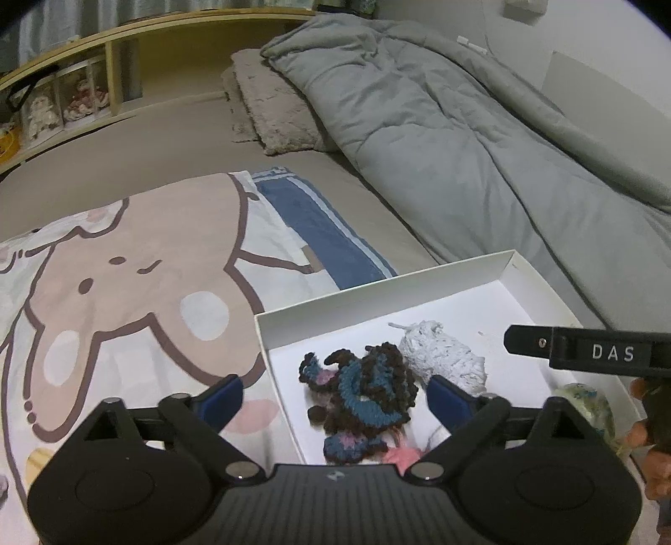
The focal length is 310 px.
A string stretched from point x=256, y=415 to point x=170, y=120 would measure 78.4 centimetres.
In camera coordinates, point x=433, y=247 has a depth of 40.9 centimetres.
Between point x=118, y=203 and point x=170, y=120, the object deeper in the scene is point x=170, y=120.
